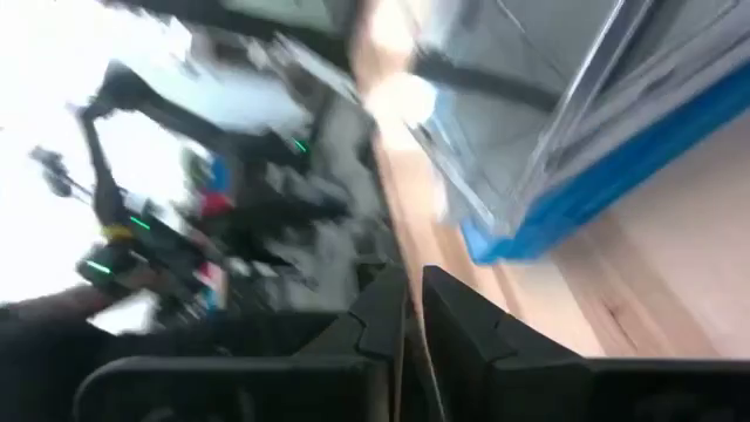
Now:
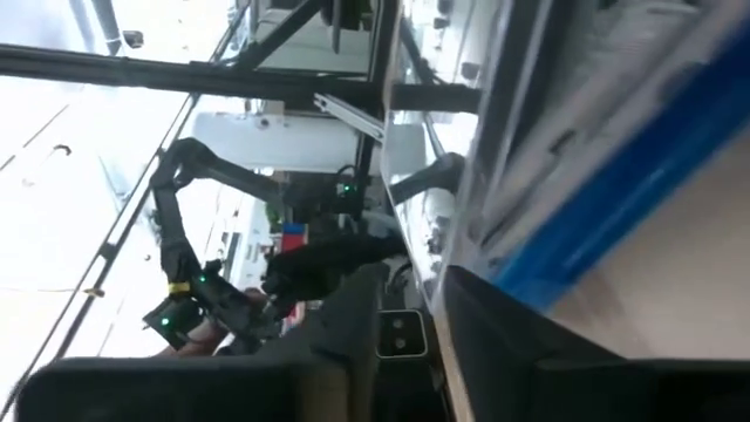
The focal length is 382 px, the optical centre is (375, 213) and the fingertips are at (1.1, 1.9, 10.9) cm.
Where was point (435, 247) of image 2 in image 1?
[476, 185]
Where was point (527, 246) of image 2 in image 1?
[577, 178]
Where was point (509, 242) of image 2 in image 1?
[568, 171]
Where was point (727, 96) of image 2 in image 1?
out of view
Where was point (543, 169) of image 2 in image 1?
[626, 107]
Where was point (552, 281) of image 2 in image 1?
[569, 220]
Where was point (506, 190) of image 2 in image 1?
[586, 124]
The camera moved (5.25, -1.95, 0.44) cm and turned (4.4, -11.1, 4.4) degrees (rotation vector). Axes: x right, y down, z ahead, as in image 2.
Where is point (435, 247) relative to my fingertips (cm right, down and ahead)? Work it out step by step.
Match in image 1: (476, 185)
Lens distortion: small
Without the rotation = (476, 185) rotated by (-4.4, 11.1, -4.4) degrees = (558, 202)
Disparity in x = 558 - 435 = 123 px
Pixels from centre = 558 - 375 = 183 px
Depth = (focal length * move right - pixels from centre * move ahead) / disparity = (382 * 5.25 - 183 * 0.44) / 123 = (2005.5 - 80.52) / 123 = 1924.98 / 123 = 15.7 cm
Right of the camera = (x - centre x) * depth / focal length = (435 - 375) * 15.7 / 382 = 2.5 cm
Down from the camera = (y - centre y) * depth / focal length = (247 - 213) * 15.7 / 382 = 1.4 cm
From the fingertips = (right, down, depth) - fingertips = (2.5, 1.4, 15.7) - (1.1, 1.9, 10.9) = (1.4, -0.5, 4.8) cm
Between the fingers? no
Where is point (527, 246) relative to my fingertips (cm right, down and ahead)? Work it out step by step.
Match in image 1: (577, 178)
Lens distortion: small
Without the rotation = (577, 178) rotated by (-4.4, 11.1, -4.4) degrees = (679, 184)
Disparity in x = 679 - 527 = 152 px
Pixels from centre = 679 - 375 = 304 px
Depth = (focal length * move right - pixels from centre * move ahead) / disparity = (382 * 5.25 - 304 * 0.44) / 152 = (2005.5 - 133.76) / 152 = 1871.74 / 152 = 12.3 cm
Right of the camera = (x - centre x) * depth / focal length = (527 - 375) * 12.3 / 382 = 4.9 cm
Down from the camera = (y - centre y) * depth / focal length = (246 - 213) * 12.3 / 382 = 1.1 cm
From the fingertips = (right, down, depth) - fingertips = (4.9, 1.1, 12.3) - (1.1, 1.9, 10.9) = (3.8, -0.8, 1.4) cm
Between the fingers? no
